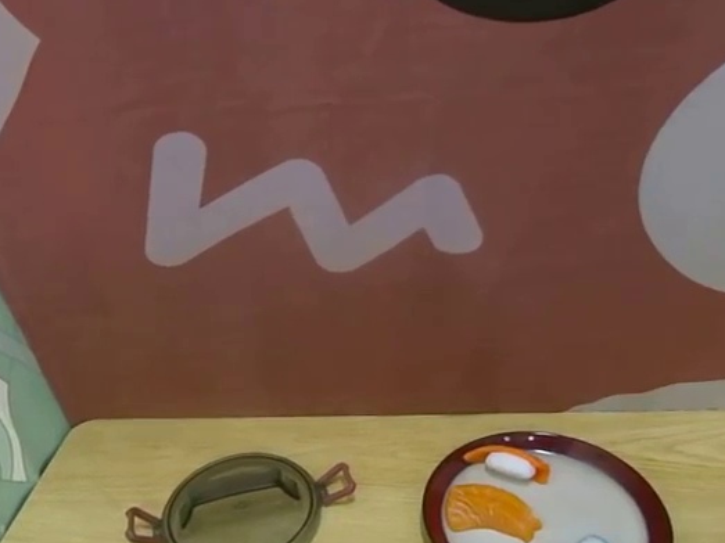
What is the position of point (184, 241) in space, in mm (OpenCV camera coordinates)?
(-158, -28, 578)

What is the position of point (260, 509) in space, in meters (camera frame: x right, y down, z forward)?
(-0.091, 0.236, 0.565)

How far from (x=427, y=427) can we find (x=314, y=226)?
0.880 feet

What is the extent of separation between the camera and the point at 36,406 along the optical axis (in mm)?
656

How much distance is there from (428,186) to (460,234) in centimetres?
5.5

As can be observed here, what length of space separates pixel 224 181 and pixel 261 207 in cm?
3.8

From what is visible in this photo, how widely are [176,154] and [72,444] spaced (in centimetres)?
38.9

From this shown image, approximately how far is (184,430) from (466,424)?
306mm

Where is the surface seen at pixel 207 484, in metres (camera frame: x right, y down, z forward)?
(-0.141, 0.215, 0.574)

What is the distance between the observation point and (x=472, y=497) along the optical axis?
55.6cm

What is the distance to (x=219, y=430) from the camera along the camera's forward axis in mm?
702

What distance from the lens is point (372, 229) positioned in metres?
0.55

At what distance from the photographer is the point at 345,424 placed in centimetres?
68.4

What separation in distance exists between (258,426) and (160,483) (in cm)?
12.0

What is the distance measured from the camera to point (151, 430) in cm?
70.4

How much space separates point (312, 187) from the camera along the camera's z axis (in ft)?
1.78

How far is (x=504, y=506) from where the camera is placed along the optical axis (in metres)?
0.55

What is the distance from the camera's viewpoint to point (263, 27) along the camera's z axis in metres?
0.47
